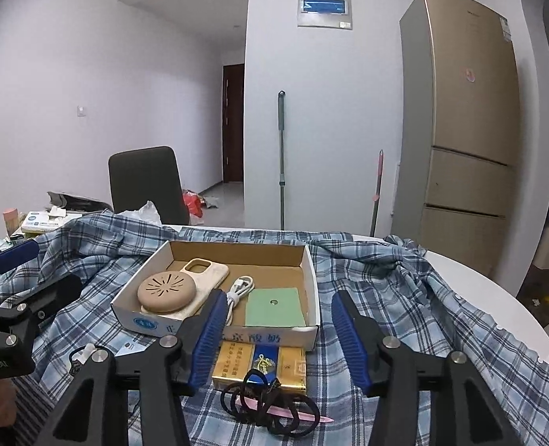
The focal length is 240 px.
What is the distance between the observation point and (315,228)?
5.026 feet

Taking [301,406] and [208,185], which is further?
[208,185]

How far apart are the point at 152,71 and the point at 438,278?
2.883 m

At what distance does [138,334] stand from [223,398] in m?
0.147

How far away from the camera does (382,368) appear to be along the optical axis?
64mm

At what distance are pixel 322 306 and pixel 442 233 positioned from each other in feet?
2.978

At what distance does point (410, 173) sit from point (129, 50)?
255.4 cm

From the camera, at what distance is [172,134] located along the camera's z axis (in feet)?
8.731

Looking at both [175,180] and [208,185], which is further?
[208,185]

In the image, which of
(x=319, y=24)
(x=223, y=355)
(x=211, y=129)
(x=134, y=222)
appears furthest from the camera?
(x=211, y=129)

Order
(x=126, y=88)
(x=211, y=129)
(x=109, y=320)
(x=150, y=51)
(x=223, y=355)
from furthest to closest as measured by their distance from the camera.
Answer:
(x=211, y=129)
(x=150, y=51)
(x=126, y=88)
(x=109, y=320)
(x=223, y=355)

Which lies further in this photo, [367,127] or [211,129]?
[211,129]

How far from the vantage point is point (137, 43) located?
1644mm

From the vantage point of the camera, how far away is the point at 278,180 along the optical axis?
147.7 cm

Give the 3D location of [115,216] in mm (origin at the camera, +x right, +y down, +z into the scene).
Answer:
(-322, -16, 417)

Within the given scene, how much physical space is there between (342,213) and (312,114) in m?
0.622

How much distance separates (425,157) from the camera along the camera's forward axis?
0.898 metres

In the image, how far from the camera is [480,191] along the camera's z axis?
0.788m

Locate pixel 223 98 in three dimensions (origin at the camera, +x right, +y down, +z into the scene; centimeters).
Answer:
(-90.6, -222.0, 385.6)

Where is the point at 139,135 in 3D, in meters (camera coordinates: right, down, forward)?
(-1.364, -0.897, 2.079)

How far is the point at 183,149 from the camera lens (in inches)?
116.33

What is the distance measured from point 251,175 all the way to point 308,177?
35.4cm

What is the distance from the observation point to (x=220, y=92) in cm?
376.7
